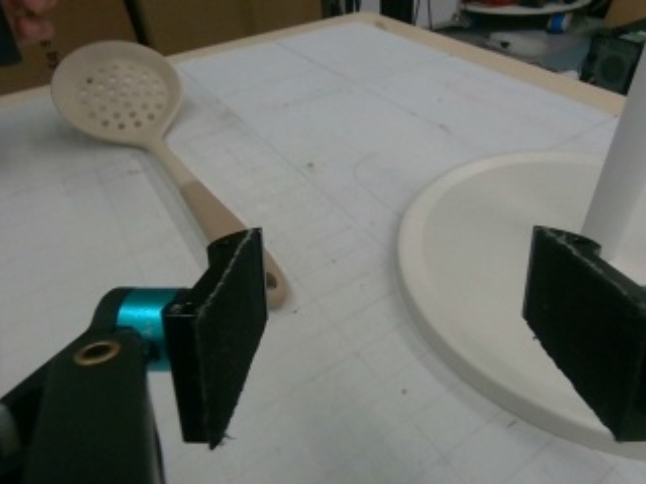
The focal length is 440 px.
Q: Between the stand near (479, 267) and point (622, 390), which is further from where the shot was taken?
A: The stand near (479, 267).
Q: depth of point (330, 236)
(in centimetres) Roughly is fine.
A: Around 27 centimetres.
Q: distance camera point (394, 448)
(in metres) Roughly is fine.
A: Around 0.17 metres.
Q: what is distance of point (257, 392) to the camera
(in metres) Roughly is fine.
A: Around 0.19 metres.
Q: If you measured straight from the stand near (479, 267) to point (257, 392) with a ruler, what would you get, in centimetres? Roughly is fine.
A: Around 12 centimetres.
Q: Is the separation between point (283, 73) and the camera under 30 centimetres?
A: No.
